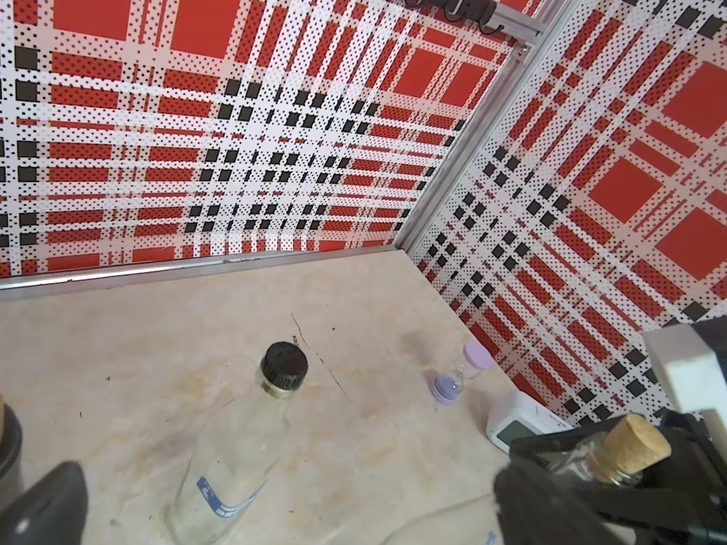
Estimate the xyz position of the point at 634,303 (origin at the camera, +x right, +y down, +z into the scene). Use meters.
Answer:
(0.402, 0.041, 0.734)

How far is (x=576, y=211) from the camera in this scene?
77.1 cm

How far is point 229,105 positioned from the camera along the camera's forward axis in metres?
0.527

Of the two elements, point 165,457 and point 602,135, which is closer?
point 165,457

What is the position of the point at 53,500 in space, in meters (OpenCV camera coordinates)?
(-0.060, 0.042, 0.076)

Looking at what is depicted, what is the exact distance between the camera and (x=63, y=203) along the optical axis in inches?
19.07

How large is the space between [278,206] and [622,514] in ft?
1.969

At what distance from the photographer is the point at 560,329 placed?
0.815m

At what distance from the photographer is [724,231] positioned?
654 millimetres

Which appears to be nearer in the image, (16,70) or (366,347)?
(16,70)

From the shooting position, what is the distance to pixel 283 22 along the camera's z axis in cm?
48.6

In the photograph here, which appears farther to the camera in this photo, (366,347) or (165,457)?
(366,347)

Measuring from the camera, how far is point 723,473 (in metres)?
0.261

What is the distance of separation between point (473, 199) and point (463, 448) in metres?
0.449

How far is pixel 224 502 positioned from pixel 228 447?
5.4cm

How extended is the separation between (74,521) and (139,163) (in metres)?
0.518

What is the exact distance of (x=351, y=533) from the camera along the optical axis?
496 millimetres

